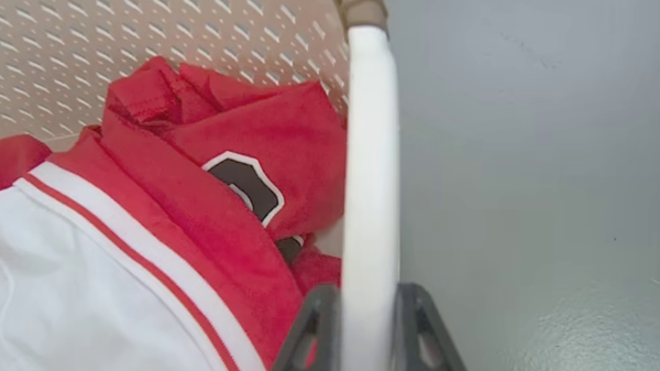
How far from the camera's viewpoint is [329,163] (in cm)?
21.4

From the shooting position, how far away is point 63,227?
20.7 centimetres

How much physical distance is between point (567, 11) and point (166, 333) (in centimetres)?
22.3

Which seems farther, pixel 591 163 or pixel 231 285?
pixel 591 163

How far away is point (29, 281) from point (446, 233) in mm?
176

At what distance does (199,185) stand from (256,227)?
2.7 centimetres

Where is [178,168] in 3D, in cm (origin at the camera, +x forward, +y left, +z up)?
(21.0, 5.8, 0.6)

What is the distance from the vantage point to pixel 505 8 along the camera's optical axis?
0.265 metres

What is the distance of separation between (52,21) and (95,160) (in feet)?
0.177

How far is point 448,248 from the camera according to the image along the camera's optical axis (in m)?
0.240

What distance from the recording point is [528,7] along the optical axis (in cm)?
26.1

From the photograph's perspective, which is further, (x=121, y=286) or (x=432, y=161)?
(x=432, y=161)

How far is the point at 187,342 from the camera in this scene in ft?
0.603

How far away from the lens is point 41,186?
215 millimetres

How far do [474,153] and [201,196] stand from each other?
0.124 meters

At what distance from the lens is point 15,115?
261 mm

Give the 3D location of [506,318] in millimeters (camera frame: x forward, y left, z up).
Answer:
(225, -77, -58)

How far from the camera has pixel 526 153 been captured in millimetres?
242

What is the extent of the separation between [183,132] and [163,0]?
4.8 centimetres

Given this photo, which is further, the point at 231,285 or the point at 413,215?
the point at 413,215

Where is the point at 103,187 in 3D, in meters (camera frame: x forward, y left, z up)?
(0.211, 0.087, -0.001)
